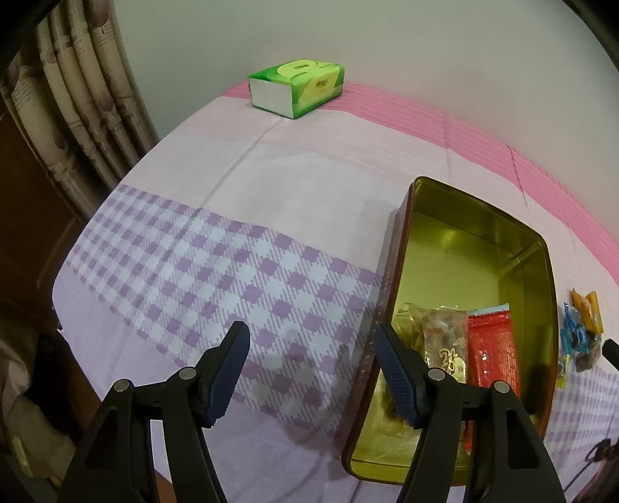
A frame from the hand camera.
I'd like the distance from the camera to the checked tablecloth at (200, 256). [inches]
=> about 7.9 inches
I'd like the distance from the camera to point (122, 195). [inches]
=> about 9.6 inches
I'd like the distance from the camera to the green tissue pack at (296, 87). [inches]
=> about 10.8 inches
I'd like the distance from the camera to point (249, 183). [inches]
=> about 9.6 inches
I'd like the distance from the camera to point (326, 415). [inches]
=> about 5.6 inches
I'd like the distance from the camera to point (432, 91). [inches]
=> about 13.4 inches
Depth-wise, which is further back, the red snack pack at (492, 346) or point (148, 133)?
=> point (148, 133)
